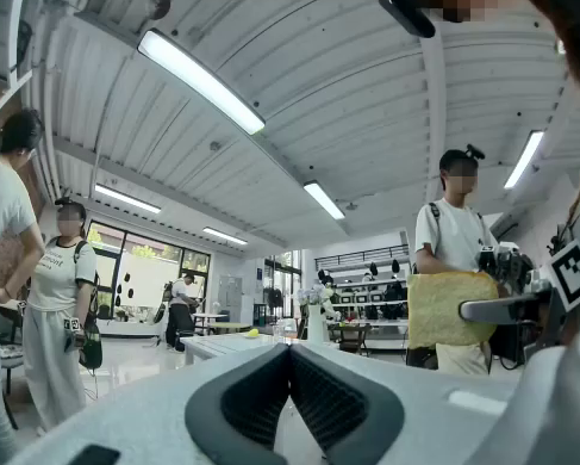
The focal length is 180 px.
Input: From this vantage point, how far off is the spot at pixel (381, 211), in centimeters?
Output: approximately 371.7 cm
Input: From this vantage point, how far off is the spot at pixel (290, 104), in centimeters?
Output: approximately 172.5 cm
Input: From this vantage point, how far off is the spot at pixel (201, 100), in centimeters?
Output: approximately 143.4 cm
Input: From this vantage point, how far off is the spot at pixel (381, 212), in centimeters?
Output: approximately 377.2 cm
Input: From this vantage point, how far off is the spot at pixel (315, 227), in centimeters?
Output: approximately 447.5 cm
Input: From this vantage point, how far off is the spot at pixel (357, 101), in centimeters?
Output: approximately 165.2 cm
